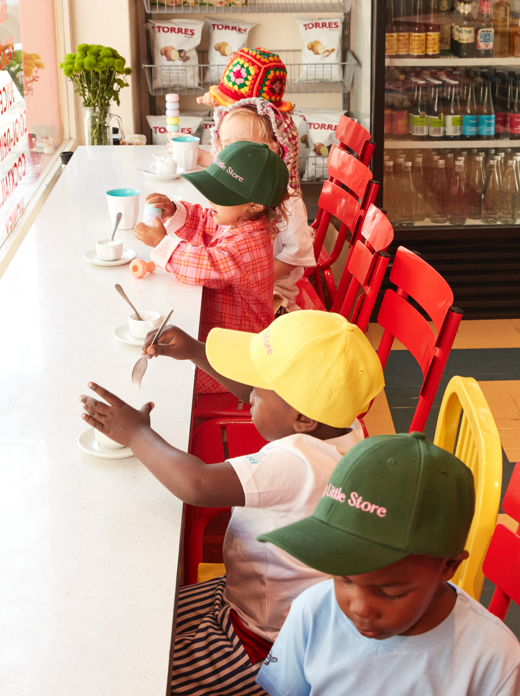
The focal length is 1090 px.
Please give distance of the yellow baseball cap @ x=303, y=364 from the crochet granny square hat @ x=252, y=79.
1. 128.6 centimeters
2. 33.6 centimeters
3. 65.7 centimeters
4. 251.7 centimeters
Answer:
1
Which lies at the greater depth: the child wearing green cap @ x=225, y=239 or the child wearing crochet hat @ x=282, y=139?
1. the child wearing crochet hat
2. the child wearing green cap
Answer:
1
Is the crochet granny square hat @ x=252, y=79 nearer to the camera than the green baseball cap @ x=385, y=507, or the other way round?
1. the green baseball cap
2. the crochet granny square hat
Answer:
1
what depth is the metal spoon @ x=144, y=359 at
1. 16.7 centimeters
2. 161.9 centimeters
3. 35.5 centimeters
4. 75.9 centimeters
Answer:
2
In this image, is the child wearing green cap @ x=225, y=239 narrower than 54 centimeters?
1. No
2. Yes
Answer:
2
